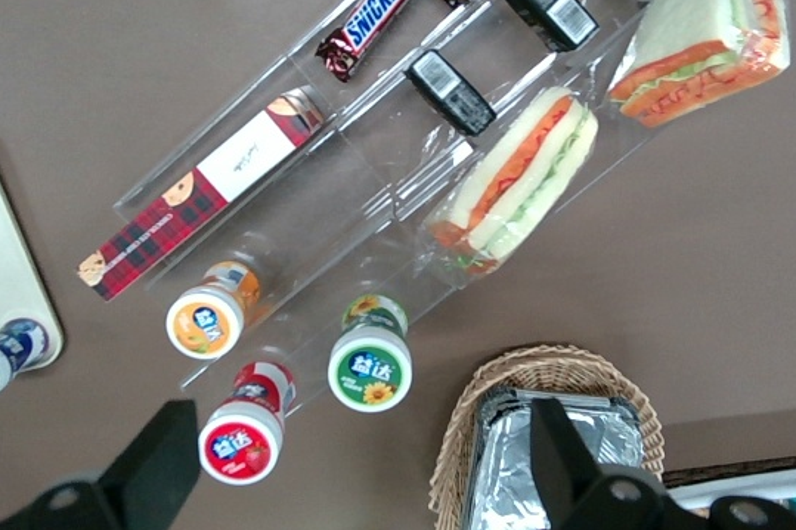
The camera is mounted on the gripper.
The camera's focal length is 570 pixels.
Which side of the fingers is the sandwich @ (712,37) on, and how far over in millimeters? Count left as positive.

-174

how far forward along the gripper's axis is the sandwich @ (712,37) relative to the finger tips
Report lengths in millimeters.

167

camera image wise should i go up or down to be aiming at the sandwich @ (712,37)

up

